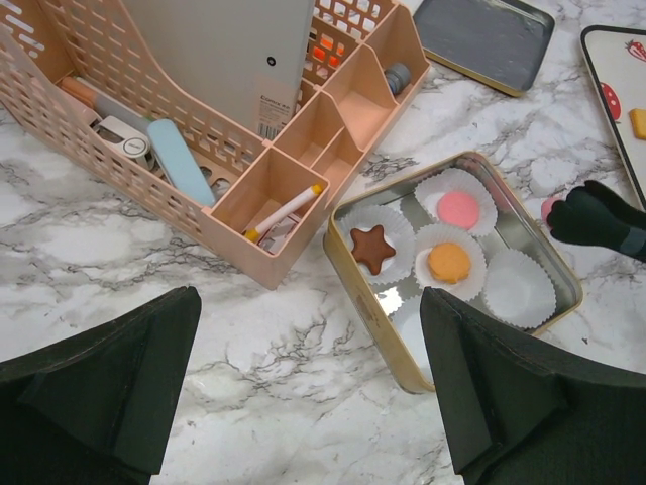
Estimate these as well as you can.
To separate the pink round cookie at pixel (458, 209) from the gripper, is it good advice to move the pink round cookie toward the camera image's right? yes
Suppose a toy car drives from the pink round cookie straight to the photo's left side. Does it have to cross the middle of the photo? yes
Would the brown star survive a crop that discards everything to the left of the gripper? yes
